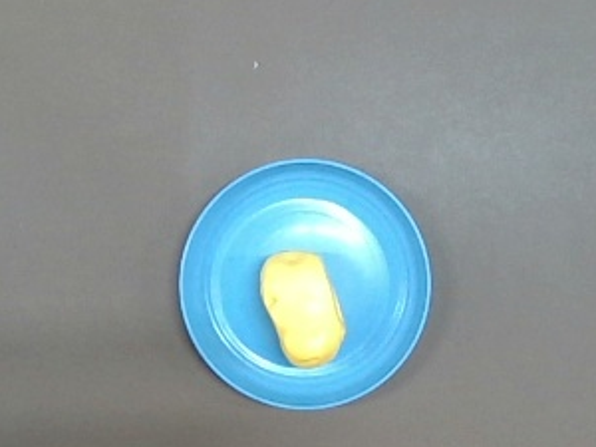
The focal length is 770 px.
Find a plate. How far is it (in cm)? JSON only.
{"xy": [320, 207], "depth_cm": 61.4}
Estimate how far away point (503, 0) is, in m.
0.600
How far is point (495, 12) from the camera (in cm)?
60.1
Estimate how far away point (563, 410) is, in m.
0.629
